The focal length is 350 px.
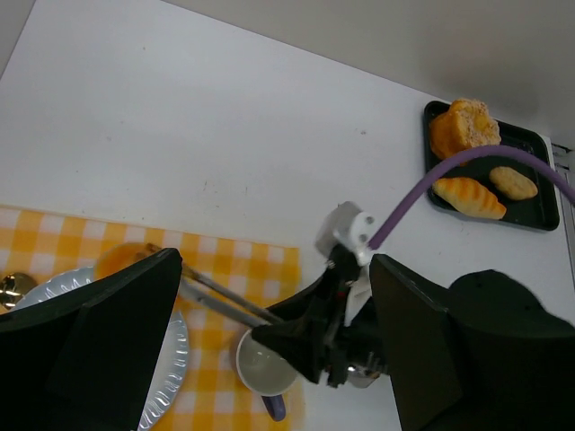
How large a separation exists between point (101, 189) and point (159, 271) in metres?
0.426

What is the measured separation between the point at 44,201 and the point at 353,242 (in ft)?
1.422

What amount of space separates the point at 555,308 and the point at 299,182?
59.4 cm

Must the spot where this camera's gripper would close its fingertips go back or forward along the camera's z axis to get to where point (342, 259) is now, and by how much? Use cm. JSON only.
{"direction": "forward", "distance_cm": 8.3}

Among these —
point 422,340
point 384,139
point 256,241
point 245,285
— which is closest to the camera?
point 422,340

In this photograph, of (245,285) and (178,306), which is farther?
(245,285)

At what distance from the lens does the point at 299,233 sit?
1.881 ft

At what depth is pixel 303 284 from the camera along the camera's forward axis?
1.809 feet

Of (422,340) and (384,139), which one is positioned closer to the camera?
(422,340)

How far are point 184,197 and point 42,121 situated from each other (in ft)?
0.722

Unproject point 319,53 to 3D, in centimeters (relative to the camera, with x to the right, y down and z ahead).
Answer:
(6.2, -32.3, 68.6)

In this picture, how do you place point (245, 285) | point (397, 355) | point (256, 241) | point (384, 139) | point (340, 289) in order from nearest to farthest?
point (397, 355) → point (340, 289) → point (245, 285) → point (256, 241) → point (384, 139)

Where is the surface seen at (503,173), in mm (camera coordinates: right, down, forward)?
(442, -92, 715)

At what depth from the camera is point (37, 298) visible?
0.401 m

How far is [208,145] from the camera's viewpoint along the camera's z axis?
56.4cm

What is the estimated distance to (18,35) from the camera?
0.511m

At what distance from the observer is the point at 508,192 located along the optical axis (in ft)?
2.355

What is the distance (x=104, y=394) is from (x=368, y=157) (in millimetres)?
627

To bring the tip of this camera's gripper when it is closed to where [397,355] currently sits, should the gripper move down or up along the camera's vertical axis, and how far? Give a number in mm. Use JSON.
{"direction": "down", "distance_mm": 27}

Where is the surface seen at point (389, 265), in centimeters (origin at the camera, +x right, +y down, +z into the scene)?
(3.6, 1.7, 12.6)

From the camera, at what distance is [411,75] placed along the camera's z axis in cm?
71.9

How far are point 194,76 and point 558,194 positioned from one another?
2.791ft

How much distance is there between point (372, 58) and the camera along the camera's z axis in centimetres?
68.4

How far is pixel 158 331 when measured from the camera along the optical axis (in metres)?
0.128

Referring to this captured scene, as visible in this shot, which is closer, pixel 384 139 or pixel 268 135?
pixel 268 135

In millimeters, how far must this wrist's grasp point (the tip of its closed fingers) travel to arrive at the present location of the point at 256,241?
398

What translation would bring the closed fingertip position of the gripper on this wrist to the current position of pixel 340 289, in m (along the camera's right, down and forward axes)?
(0.046, 0.037, 0.116)
